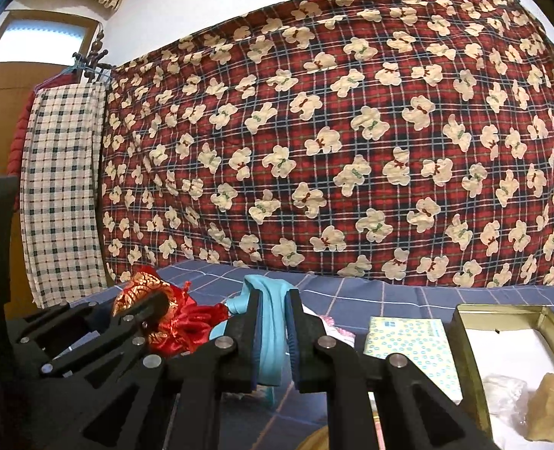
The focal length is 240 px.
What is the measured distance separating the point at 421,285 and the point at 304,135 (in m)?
0.416

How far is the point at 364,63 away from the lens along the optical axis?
15.90 inches

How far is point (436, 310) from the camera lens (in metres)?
0.318

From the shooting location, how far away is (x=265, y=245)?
0.548 meters

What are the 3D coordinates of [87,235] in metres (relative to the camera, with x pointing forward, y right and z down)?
(0.721, -0.772, 0.033)

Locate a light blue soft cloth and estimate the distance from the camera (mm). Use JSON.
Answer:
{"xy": [271, 332], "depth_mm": 105}

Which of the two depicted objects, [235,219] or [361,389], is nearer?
[361,389]

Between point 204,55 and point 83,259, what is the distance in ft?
2.880

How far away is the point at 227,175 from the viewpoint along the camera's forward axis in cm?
54.4

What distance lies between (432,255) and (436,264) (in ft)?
0.077

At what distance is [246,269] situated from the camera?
22.48 inches

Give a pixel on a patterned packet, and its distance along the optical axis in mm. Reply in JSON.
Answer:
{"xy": [410, 343], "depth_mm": 178}

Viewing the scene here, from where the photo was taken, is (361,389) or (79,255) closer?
(361,389)

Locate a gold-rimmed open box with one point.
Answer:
(471, 339)

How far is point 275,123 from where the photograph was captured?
0.477 m

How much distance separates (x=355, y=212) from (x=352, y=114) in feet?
0.664

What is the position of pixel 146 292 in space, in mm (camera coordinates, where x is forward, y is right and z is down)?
(140, -91, 46)

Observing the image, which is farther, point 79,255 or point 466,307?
point 79,255

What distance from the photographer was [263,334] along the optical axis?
0.103 m

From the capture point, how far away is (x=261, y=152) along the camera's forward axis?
507mm

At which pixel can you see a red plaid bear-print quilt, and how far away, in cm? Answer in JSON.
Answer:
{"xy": [326, 144], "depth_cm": 44.8}
